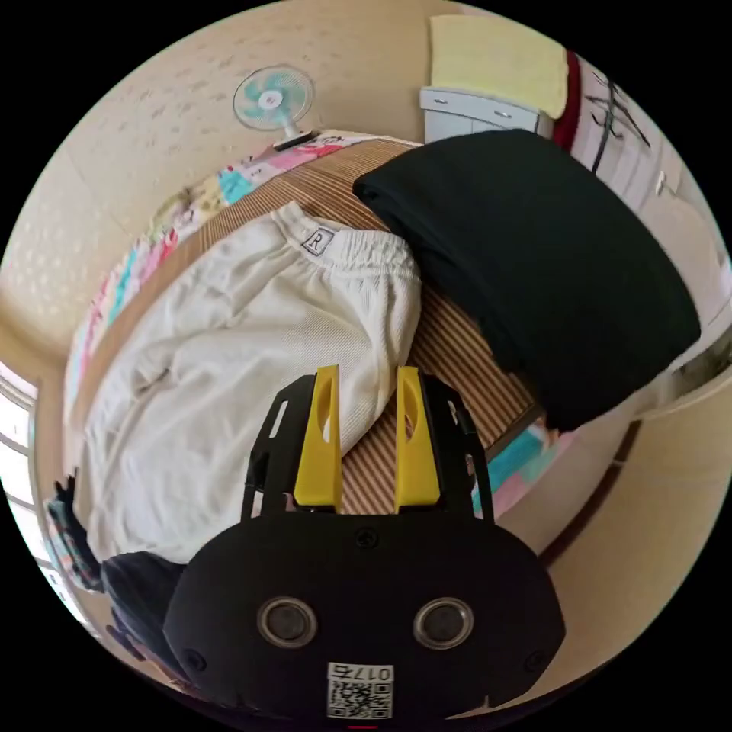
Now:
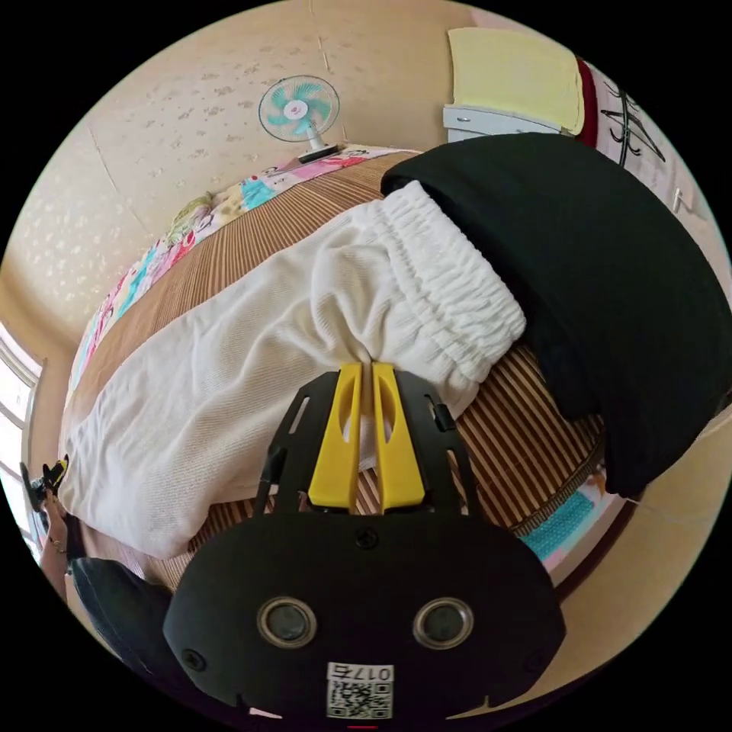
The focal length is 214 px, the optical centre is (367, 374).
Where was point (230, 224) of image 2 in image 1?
[213, 220]
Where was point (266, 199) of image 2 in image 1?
[245, 192]
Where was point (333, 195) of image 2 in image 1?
[309, 188]
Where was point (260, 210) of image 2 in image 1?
[240, 206]
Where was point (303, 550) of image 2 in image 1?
on the gripper
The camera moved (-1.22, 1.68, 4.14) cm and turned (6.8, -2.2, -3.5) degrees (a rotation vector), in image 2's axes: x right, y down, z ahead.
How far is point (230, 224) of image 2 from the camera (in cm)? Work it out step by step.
Same point in image 1: (213, 220)
Lens distortion: too large to triangulate
Depth by eye ≈ 44.6 cm
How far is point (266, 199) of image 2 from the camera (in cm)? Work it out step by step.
Same point in image 1: (245, 192)
Lens distortion: too large to triangulate
Depth by eye ≈ 48.3 cm
